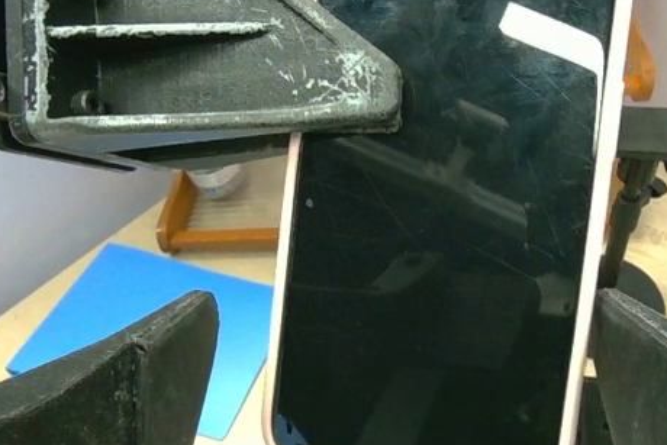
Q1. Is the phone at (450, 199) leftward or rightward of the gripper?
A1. Right

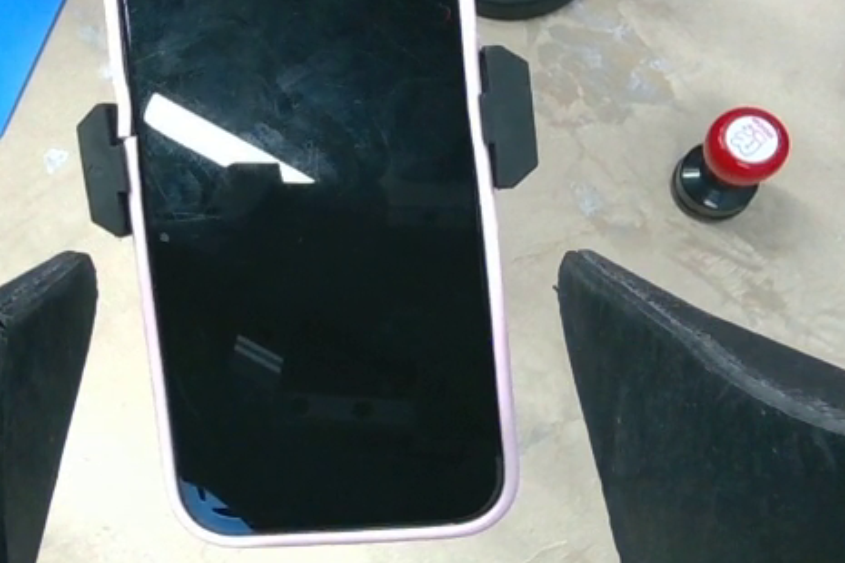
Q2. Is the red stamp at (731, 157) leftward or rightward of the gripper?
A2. Right

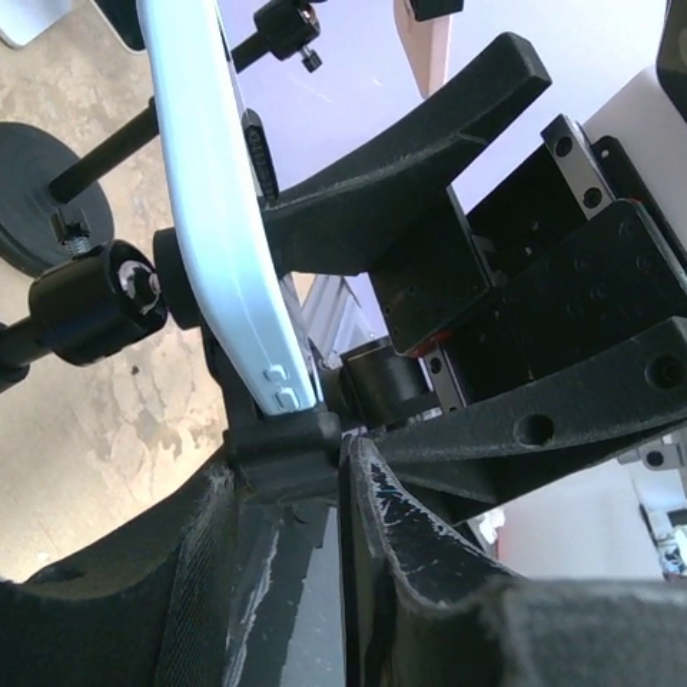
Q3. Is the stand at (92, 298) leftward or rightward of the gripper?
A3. Left

